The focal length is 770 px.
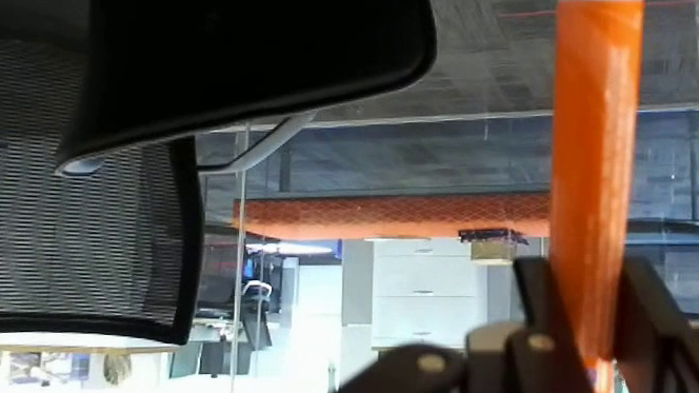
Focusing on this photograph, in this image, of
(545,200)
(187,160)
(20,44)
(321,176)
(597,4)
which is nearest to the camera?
(597,4)

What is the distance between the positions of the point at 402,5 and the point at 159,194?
1.12 m

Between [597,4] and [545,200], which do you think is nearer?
[597,4]

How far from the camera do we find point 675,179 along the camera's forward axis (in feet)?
13.36

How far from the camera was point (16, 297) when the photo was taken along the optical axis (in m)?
1.39

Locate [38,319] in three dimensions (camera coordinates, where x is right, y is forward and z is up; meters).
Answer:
(-0.533, 1.406, -0.215)

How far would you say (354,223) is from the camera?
4.05m

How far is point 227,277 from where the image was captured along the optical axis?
5182mm

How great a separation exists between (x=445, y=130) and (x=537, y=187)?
0.59 m

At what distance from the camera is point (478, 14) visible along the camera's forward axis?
258.3 cm

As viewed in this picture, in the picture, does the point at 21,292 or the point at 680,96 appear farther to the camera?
the point at 680,96

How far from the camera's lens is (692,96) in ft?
10.96

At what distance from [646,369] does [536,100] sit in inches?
138.62

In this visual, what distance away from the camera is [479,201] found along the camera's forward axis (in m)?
3.87

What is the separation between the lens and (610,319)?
149 millimetres

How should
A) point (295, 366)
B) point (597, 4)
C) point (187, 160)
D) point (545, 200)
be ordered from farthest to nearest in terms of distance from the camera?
point (295, 366), point (545, 200), point (187, 160), point (597, 4)

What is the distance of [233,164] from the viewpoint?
5.031ft

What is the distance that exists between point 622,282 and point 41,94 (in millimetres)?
1369

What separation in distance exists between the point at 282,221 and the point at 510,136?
1306 millimetres

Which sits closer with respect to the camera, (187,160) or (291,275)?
(187,160)

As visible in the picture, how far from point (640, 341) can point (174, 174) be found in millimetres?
1424

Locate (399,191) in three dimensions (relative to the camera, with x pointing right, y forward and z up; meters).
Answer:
(0.294, 4.465, 0.030)

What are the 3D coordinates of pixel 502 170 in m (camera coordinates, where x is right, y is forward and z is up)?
(0.845, 4.196, 0.146)
